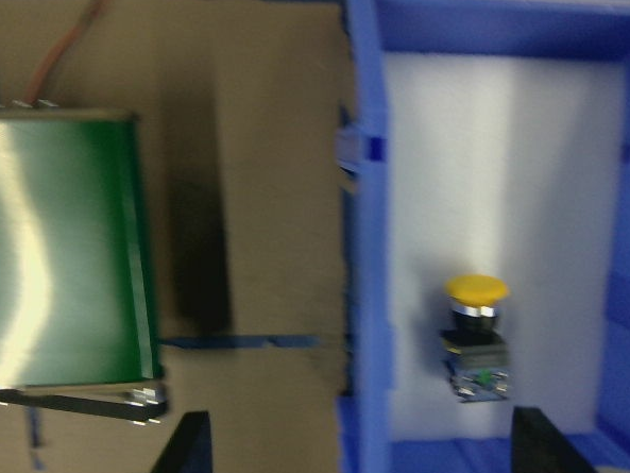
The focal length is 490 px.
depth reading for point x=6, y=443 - 39.0 cm.
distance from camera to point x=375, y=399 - 24.0 cm.
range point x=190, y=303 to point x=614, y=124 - 32.4 cm.
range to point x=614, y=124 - 33.5 cm.
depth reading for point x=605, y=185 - 33.8 cm.
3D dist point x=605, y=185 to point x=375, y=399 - 22.8 cm.
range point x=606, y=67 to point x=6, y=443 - 52.6 cm.
